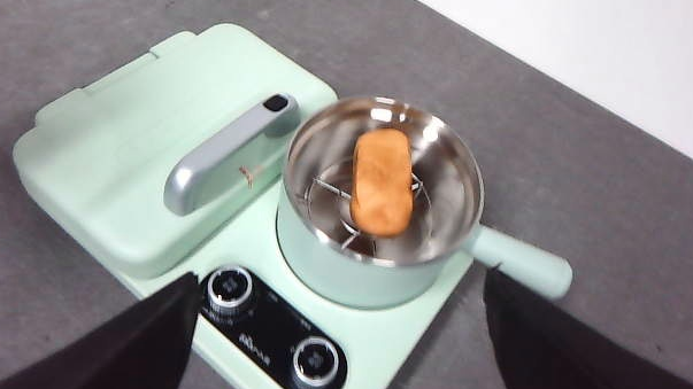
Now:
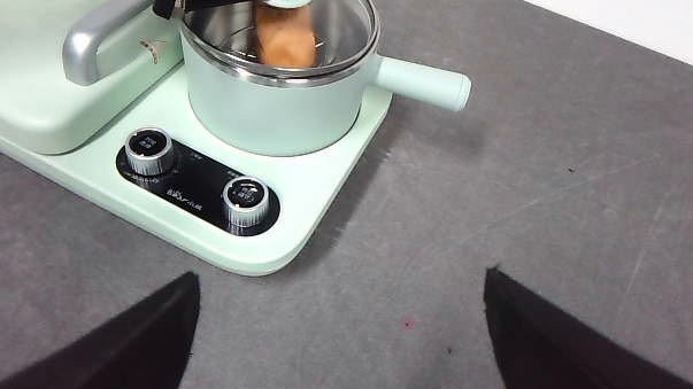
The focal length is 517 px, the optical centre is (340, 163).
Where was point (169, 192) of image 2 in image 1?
[242, 337]
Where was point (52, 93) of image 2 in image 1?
[149, 220]
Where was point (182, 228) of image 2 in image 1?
[248, 384]
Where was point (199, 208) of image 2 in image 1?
[268, 362]
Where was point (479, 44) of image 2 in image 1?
[579, 174]
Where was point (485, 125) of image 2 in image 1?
[573, 278]
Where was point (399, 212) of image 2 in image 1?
[467, 375]
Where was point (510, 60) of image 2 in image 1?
[611, 199]
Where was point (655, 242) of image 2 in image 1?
out of view
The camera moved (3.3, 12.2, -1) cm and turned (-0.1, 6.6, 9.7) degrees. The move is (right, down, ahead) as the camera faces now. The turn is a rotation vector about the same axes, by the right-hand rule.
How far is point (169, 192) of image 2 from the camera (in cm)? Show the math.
In image 1: (242, 337)
Lens distortion: small
Corrected for the turn = (242, 337) rotated by (0.1, -6.6, -9.7) degrees = (211, 360)
Parallax in y = 360 − 192 = 168 px
Pixels from centre = 360 − 163 = 197 px
Depth = (focal length × move down − pixels from centre × move ahead) ÷ parallax = (517 × 12.2 − 197 × (-1)) ÷ 168 = (6307.4 − (-197)) ÷ 168 = 6504.4 ÷ 168 = 38.7 cm
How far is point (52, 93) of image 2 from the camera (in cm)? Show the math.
In image 1: (149, 220)
Lens distortion: small
Corrected for the turn = (149, 220) rotated by (0.1, -6.6, -9.7) degrees = (92, 260)
Parallax in y = 260 − 93 = 167 px
Pixels from centre = 260 − 163 = 97 px
Depth = (focal length × move down − pixels from centre × move ahead) ÷ parallax = (517 × 12.2 − 97 × (-1)) ÷ 167 = (6307.4 − (-97)) ÷ 167 = 6404.4 ÷ 167 = 38.3 cm
